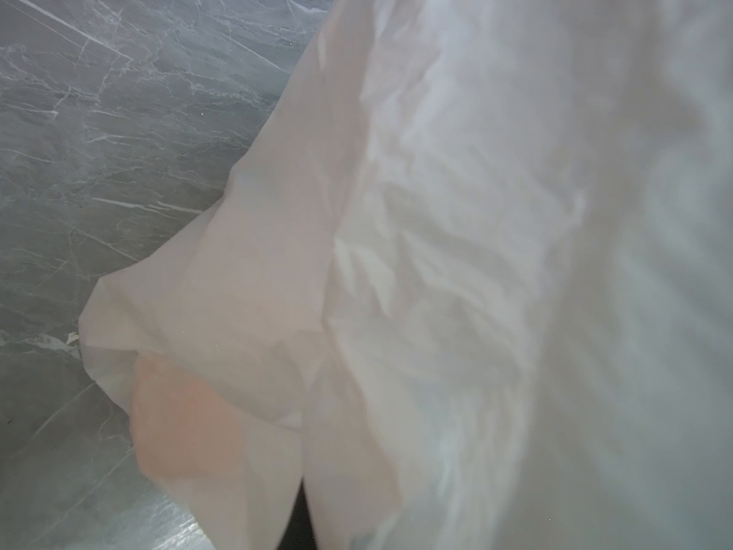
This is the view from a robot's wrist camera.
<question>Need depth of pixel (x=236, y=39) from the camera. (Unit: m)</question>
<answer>0.267</answer>
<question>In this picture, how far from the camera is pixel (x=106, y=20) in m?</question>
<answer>0.224</answer>
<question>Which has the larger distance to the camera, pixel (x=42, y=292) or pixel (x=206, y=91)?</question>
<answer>pixel (x=206, y=91)</answer>
